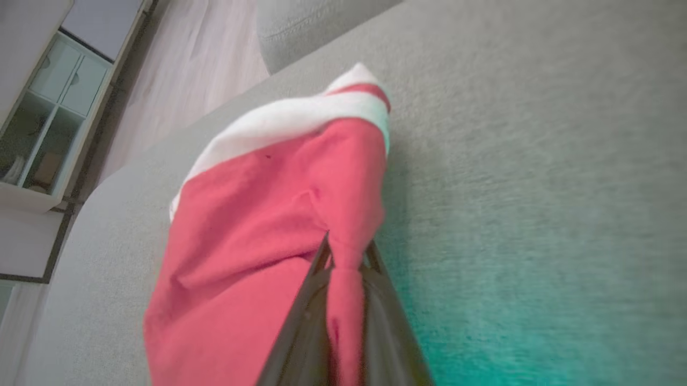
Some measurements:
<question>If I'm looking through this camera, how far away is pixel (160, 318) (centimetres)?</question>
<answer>roughly 12.9 centimetres</answer>
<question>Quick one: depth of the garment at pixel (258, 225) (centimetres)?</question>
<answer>roughly 11.5 centimetres</answer>
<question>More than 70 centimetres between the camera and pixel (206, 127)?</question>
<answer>no</answer>
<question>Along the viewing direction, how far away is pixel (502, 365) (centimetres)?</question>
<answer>roughly 8.9 centimetres</answer>
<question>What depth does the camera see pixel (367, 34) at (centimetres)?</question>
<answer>roughly 18.8 centimetres</answer>
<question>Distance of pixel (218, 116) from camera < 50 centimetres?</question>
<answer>yes</answer>
